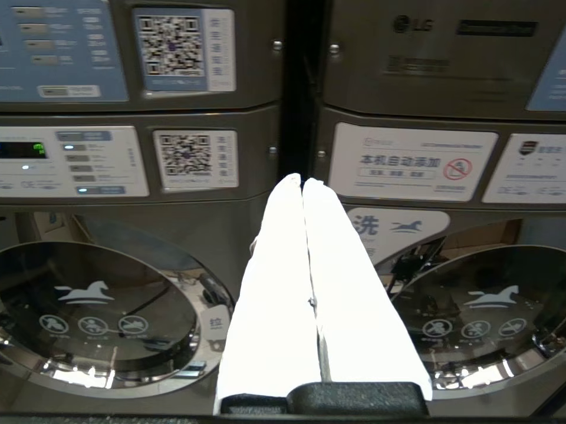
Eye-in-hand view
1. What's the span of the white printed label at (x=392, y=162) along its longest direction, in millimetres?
192 mm
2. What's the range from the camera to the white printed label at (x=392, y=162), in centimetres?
49.4 cm
